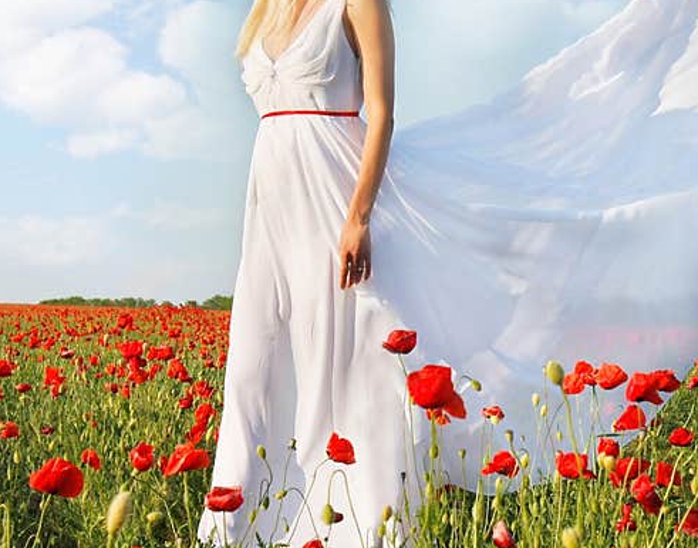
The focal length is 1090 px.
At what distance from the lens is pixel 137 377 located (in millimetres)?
4081

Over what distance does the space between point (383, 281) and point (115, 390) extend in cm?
168

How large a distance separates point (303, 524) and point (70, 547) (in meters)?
0.83

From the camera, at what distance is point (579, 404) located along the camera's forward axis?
3790 mm

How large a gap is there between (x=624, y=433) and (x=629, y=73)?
1.51m

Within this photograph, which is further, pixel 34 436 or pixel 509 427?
pixel 34 436

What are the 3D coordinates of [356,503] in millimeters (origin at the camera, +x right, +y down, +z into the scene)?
(19, 696, 3351)

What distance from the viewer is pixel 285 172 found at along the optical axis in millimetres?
3400

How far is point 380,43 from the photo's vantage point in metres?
3.28

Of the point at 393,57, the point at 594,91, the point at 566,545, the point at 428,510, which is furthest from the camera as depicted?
the point at 594,91

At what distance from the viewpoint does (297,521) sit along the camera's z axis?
3.37 m

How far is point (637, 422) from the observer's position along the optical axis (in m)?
2.91

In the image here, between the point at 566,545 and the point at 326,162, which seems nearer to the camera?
the point at 566,545

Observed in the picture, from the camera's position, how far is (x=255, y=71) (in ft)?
11.4

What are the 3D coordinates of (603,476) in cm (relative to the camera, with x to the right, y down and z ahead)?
(71, 57, 315)

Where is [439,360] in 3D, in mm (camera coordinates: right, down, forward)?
(283, 271, 3469)

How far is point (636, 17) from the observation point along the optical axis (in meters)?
4.48

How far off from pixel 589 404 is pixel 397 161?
41.3 inches

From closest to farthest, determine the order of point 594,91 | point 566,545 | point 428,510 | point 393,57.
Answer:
point 566,545
point 428,510
point 393,57
point 594,91

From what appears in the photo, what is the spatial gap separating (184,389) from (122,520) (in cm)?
406

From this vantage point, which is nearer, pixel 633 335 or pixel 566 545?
pixel 566 545

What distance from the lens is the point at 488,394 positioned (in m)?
3.57

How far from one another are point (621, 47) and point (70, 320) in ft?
19.0
